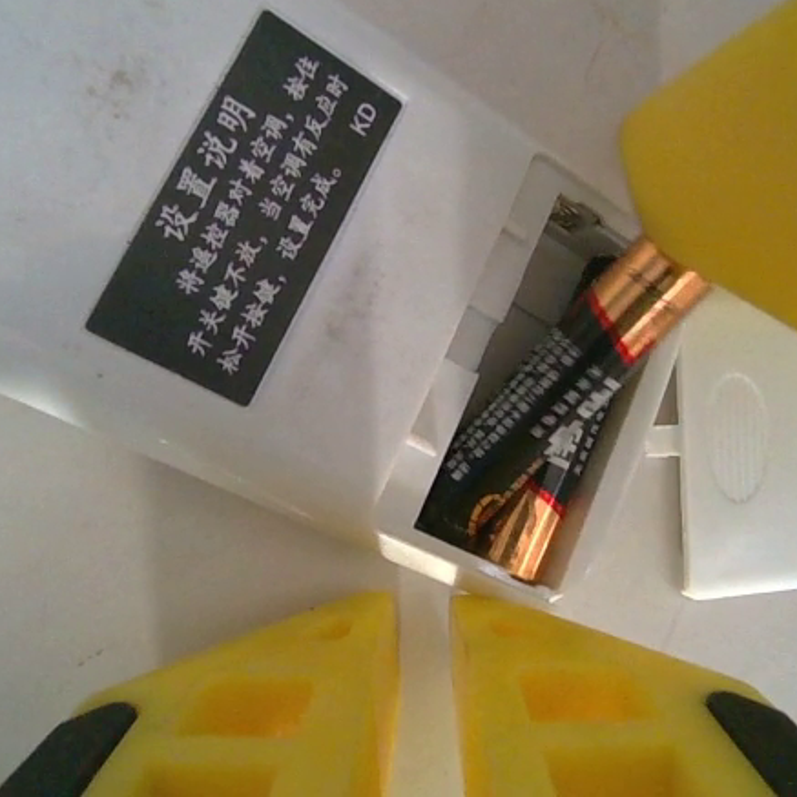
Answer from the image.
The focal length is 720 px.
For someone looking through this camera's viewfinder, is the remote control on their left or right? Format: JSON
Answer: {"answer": "left"}
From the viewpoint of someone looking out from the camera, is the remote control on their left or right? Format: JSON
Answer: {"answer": "left"}
